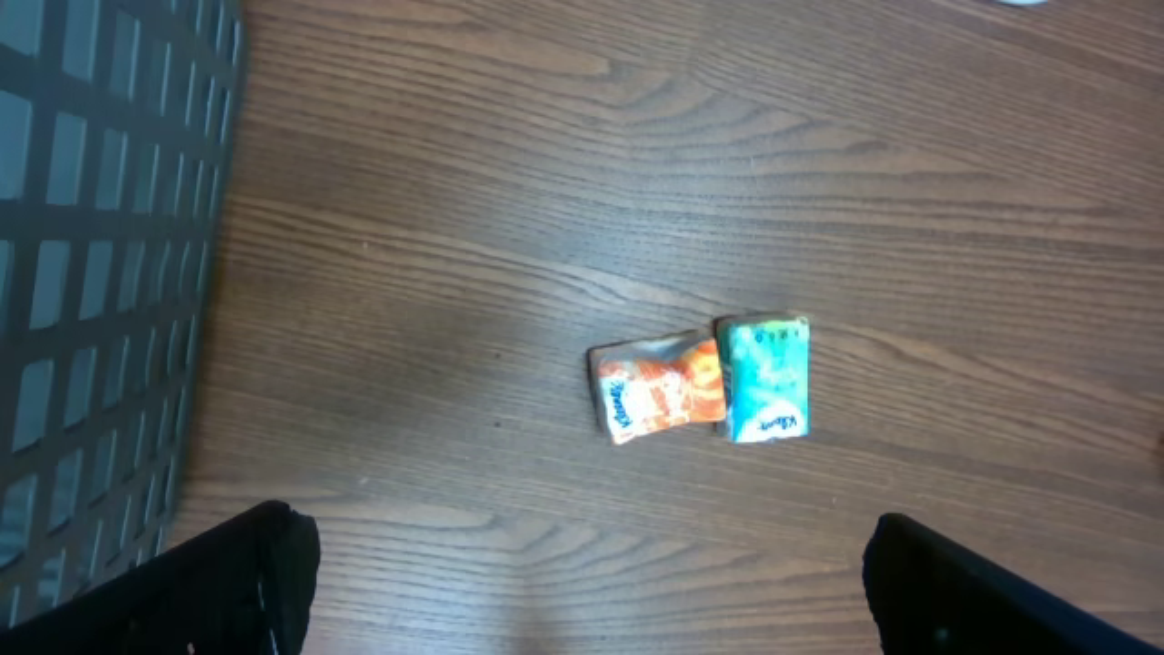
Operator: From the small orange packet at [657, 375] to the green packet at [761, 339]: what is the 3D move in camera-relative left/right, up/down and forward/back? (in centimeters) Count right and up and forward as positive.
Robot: (6.2, 2.1, 0.8)
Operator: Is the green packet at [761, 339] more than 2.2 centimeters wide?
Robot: Yes.
